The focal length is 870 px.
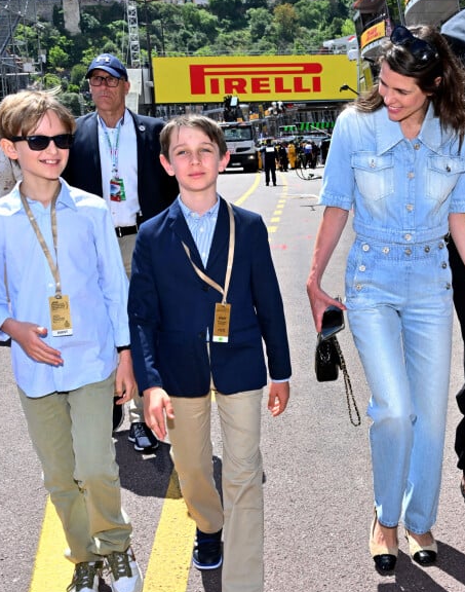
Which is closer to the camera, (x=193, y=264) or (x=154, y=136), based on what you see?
(x=193, y=264)

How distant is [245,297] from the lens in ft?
9.95

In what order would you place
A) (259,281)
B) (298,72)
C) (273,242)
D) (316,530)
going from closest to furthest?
1. (259,281)
2. (316,530)
3. (273,242)
4. (298,72)

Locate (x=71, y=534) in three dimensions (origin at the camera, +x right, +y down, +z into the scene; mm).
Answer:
(-600, 888, 3238)

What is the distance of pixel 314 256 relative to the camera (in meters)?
3.50

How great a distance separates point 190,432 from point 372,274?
2.99ft

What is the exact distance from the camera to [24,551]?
3.75 m

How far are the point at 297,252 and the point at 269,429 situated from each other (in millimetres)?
8218

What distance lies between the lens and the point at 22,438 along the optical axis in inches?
209

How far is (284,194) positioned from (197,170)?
2377 cm

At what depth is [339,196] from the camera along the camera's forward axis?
3.42 m

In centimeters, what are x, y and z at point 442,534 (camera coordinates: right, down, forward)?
(89, 101, 369)

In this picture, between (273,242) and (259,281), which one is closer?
(259,281)

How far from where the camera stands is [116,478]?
318cm

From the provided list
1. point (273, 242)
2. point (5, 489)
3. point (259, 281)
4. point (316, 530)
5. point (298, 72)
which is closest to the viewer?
point (259, 281)

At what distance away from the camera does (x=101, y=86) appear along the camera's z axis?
480 cm

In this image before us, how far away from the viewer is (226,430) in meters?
3.07

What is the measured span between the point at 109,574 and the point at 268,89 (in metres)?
73.0

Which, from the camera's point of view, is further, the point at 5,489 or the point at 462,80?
the point at 5,489

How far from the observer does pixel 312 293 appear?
343cm

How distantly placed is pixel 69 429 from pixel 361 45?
69164 mm

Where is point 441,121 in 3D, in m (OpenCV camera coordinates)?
(0.80, -0.66, 3.35)

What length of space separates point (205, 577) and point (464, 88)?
218 cm
